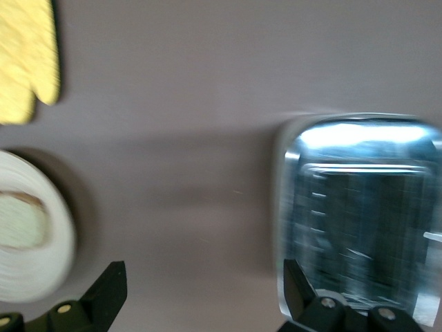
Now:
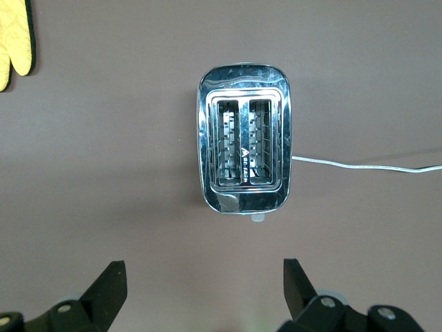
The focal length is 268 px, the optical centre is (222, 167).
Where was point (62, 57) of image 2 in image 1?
[92, 81]
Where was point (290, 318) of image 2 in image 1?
on the gripper
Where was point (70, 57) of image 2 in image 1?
[102, 80]
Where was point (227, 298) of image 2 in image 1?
out of view
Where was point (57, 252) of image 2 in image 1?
hidden
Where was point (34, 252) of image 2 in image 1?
hidden
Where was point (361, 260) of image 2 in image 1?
out of view
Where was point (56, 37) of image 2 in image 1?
[85, 56]
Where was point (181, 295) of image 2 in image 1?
out of view
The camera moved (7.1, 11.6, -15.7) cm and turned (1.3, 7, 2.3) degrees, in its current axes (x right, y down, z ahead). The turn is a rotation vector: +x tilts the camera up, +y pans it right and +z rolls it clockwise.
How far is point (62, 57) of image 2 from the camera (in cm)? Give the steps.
In image 1: (92, 81)
Lens distortion: small
Without the rotation = (92, 81) rotated by (-1.3, -7, -2.3) degrees = (46, 88)
Shift in y = 88 − 57 = 31 px
Pixels from centre = 88 − 167 = -79 px
Depth = (focal length × move down − pixels from centre × move ahead) / shift = (268 × 11.6 − (-79) × (-15.7)) / 31 = (3108.8 − 1240.3) / 31 = 1868.5 / 31 = 60.3 cm
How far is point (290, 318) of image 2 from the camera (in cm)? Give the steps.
In image 1: it moves with the camera, so can't triangulate
Depth by eye ≈ 68.7 cm
